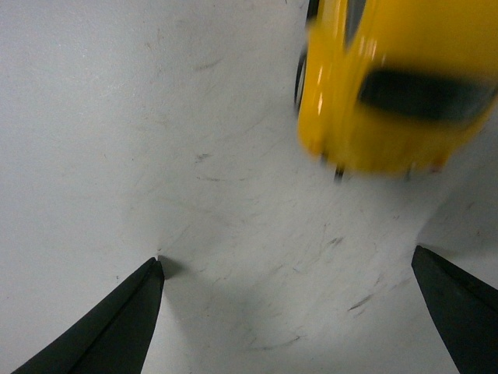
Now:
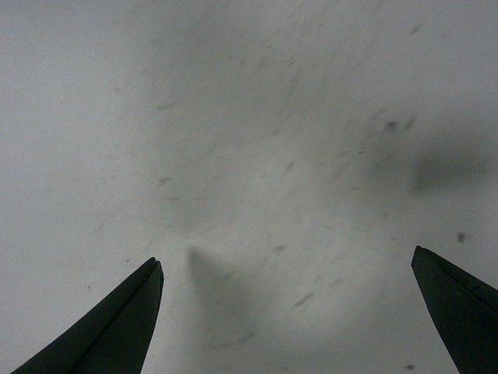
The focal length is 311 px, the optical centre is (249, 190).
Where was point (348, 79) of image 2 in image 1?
hidden
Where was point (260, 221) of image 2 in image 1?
[315, 208]
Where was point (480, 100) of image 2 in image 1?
out of view
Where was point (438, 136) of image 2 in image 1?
out of view
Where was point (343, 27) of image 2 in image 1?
out of view
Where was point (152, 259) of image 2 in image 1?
on the gripper
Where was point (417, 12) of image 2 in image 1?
out of view
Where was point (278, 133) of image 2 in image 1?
hidden
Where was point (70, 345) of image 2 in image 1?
on the gripper
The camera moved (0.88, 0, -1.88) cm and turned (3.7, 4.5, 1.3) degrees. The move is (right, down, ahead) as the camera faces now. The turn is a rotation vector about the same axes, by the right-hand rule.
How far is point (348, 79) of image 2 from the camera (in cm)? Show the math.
In image 1: hidden, so can't triangulate
Depth ≈ 10.8 cm
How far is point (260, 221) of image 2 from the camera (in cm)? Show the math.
In image 1: (315, 208)
Lens distortion: small
With the camera's turn undone = (315, 208) rotated by (-3.7, -4.5, -1.3) degrees = (291, 227)
Disparity in x = 291 - 260 = 31 px
Pixels from centre = 291 - 249 = 42 px
Depth = (focal length * move right - pixels from centre * move ahead) / disparity = (311 * 0.88 - 42 * (-1.88)) / 31 = (273.68 - (-78.96)) / 31 = 352.64 / 31 = 11.4 cm
